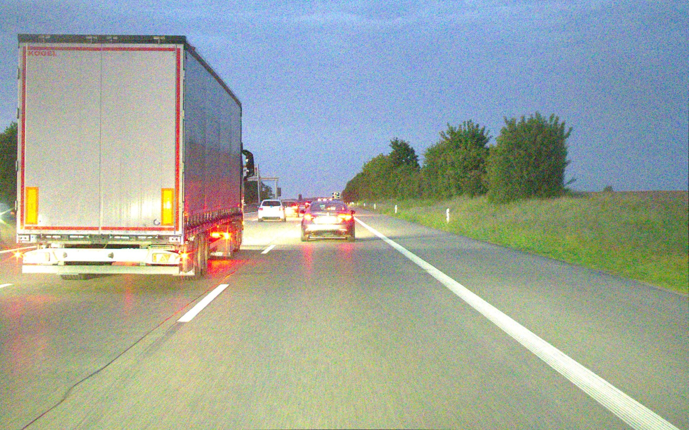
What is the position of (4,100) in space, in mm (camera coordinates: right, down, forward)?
(-4750, -1543, 17267)

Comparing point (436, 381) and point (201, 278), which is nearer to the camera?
point (436, 381)

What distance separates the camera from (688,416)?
852 centimetres

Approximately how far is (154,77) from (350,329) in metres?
5.38

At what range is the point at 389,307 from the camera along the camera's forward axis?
16.9m

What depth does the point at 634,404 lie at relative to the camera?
9068mm

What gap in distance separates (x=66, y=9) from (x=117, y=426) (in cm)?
1051

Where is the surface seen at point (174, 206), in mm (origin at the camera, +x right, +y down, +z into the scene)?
(-2394, -65, 17522)

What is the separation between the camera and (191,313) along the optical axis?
16.0m

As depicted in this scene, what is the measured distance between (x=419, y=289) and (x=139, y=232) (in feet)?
16.1

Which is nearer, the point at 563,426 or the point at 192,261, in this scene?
the point at 563,426

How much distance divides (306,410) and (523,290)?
11.5m

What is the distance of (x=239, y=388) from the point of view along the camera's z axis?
388 inches

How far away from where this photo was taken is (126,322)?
14779 mm

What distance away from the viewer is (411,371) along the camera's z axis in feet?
35.3

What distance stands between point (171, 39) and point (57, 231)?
3.16m

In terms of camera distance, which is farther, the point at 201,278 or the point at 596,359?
the point at 201,278

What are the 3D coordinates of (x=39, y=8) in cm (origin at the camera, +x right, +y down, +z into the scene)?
(-428, -284, 1735)

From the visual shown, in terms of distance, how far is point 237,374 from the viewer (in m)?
10.6

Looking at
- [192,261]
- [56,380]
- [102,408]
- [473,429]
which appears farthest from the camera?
[192,261]

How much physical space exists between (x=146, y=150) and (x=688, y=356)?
8.62 metres

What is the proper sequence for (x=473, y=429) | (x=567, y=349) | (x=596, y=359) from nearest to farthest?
(x=473, y=429) → (x=596, y=359) → (x=567, y=349)

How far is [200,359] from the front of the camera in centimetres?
1142
